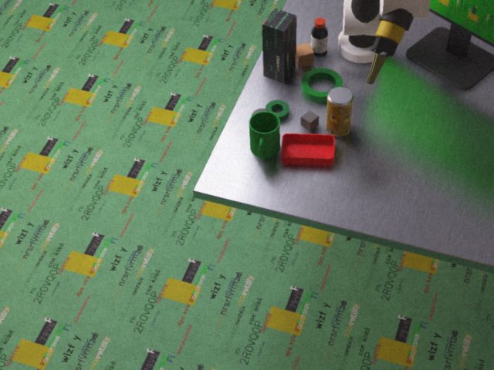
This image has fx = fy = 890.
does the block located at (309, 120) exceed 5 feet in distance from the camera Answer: Yes
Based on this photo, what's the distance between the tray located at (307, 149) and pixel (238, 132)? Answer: Approximately 0.6 feet
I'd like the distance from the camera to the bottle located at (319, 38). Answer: Approximately 8.0 feet
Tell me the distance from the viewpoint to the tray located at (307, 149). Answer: Approximately 7.5 feet
